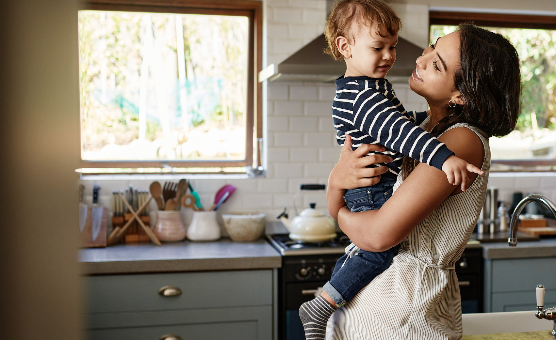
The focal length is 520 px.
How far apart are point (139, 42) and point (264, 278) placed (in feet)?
5.72

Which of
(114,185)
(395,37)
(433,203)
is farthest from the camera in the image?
(114,185)

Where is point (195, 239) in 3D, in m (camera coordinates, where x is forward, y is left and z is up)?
(3.14, 0.50, -0.42)

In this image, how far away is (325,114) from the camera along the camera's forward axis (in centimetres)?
341

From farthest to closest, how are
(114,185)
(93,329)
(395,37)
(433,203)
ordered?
(114,185)
(93,329)
(395,37)
(433,203)

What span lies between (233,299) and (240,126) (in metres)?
1.31

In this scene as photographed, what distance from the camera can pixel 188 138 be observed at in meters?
3.47

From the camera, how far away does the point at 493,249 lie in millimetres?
2877

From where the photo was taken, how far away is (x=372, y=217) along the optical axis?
1.28m

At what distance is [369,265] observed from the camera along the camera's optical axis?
140 cm

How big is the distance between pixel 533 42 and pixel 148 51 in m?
2.78

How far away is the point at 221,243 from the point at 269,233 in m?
0.40

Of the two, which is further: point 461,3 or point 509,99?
point 461,3

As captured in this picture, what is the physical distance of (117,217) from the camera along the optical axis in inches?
122

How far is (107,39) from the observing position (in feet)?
10.9

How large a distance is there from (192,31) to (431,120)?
2365mm

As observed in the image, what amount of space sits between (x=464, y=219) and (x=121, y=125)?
2.60 metres

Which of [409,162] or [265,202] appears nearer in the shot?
[409,162]

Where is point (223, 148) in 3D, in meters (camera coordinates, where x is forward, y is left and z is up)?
(3.52, 0.37, 0.14)

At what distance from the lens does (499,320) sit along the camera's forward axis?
68.3 inches

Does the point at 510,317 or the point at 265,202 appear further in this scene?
the point at 265,202

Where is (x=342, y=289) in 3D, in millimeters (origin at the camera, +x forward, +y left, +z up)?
(1406, -175, -325)

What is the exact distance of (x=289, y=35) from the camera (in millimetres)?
3326
